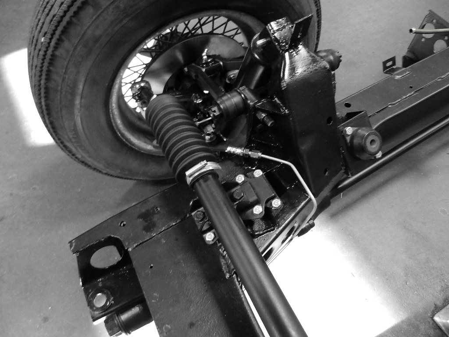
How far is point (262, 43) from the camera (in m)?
0.525
